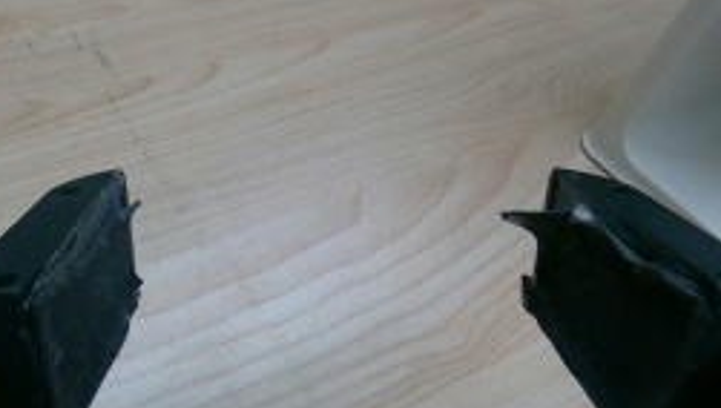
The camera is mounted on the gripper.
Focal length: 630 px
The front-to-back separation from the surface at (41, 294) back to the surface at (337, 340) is 14.2cm.
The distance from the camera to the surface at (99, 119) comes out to 25.2cm.
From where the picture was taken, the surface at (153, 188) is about 23.5cm away.
